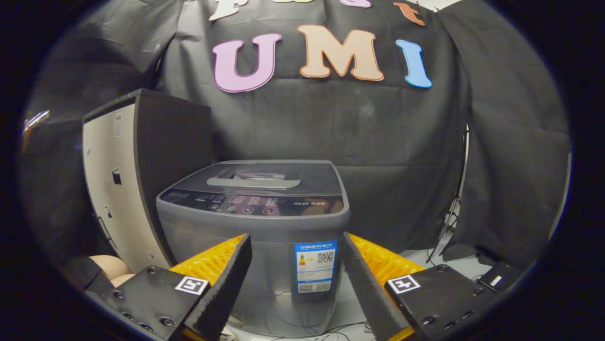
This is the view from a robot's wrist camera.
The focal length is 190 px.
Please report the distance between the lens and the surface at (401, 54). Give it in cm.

55 centimeters or so.

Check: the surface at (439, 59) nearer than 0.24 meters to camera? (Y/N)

N

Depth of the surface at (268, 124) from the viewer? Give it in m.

Depth: 0.62 meters.

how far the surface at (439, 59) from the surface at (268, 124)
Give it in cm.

Roughly 87 centimeters in a straight line.

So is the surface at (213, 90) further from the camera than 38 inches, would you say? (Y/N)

N

